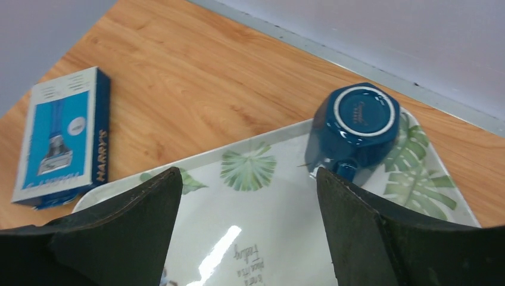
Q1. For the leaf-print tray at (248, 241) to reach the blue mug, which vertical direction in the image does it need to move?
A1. up

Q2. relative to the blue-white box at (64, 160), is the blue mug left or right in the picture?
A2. right

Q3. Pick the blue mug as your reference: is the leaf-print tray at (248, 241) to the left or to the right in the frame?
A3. left

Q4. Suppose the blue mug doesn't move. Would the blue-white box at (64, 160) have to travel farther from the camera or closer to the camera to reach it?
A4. closer

